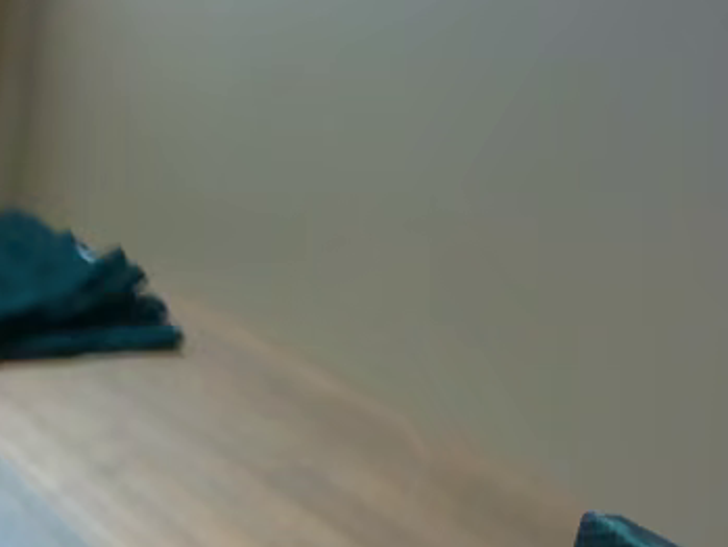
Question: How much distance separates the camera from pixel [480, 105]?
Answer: 63.9cm.

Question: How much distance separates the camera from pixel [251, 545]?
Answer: 43.1cm.

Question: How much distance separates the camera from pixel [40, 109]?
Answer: 97.0cm.

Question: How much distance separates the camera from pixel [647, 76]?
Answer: 57.0cm.

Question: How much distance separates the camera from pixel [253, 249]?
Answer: 78.9cm.

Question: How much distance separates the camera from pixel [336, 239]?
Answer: 73.0cm.

